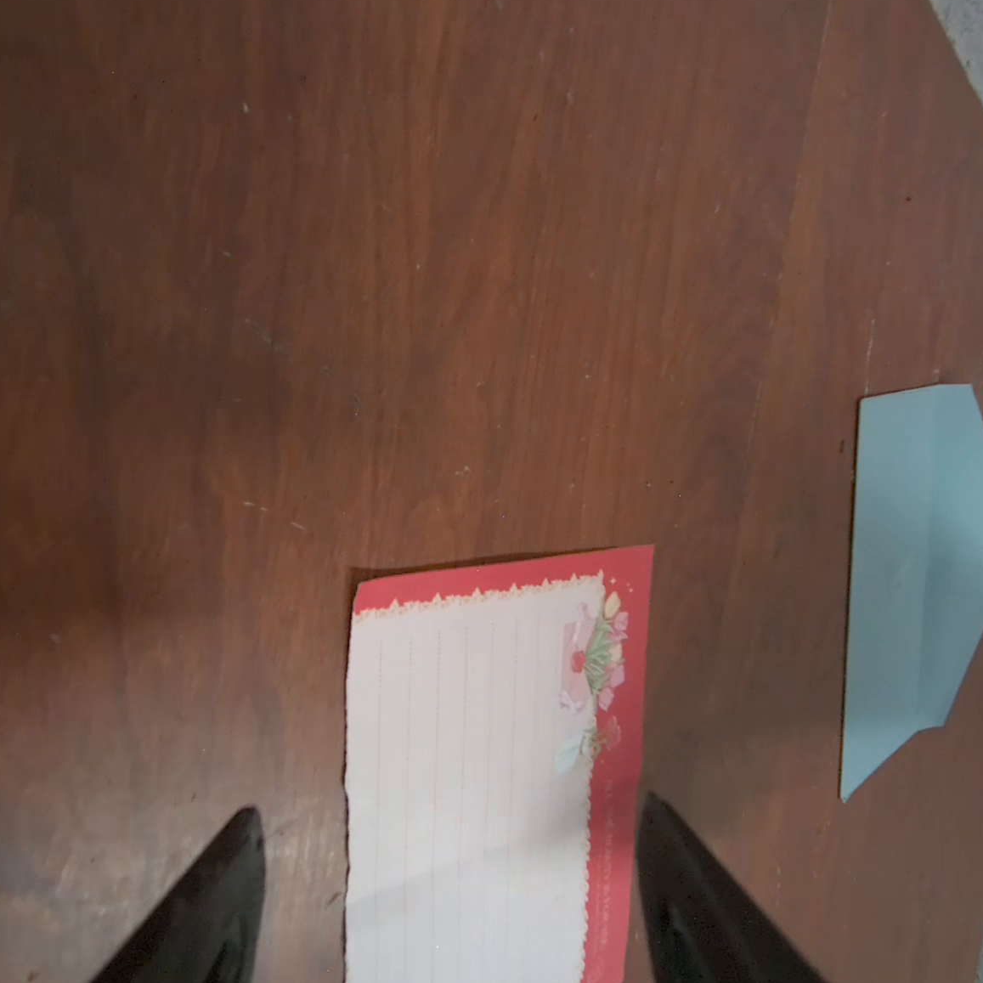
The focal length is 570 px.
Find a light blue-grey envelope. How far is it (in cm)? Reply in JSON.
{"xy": [917, 582], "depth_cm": 36.7}
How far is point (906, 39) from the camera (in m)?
0.286
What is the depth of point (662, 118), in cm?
19.3
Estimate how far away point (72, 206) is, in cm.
10.6
